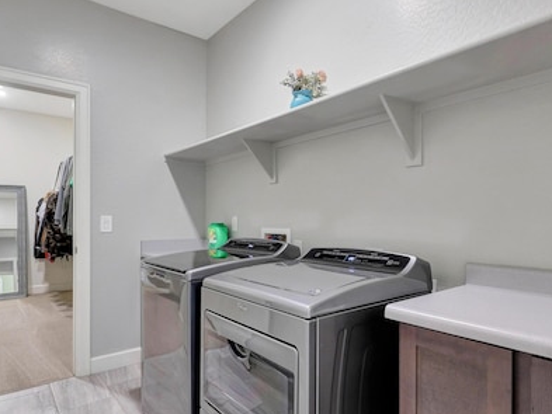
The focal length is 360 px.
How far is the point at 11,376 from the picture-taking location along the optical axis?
2620 mm

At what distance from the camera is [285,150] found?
236cm

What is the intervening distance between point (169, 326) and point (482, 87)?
5.65 feet

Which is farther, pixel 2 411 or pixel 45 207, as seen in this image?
pixel 45 207

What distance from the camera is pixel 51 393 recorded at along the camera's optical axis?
2.38 metres

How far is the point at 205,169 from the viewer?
324 cm

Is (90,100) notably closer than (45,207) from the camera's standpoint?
Yes

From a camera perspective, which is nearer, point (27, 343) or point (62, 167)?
point (27, 343)

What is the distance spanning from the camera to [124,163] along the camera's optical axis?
9.38 ft

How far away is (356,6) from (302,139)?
746mm

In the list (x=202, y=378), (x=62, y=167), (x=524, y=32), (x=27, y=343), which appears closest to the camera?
(x=524, y=32)

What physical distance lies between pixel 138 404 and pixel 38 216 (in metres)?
3.64

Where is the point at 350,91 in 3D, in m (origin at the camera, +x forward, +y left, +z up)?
(1.49, -0.31, 0.46)

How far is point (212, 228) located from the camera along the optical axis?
2898 mm

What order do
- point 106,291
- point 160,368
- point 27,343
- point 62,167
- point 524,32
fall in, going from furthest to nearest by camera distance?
point 62,167, point 27,343, point 106,291, point 160,368, point 524,32

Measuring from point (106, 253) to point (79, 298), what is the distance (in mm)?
354

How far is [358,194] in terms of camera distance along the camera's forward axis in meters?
1.87

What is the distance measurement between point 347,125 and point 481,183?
0.76 metres

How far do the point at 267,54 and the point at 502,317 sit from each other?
7.39 ft

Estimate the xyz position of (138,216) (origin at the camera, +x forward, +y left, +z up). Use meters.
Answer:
(2.90, 1.06, -0.09)

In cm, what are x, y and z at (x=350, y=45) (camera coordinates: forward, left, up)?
(197, -40, 85)

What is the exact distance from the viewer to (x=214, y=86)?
3.18 m

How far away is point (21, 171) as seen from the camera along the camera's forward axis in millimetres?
5316
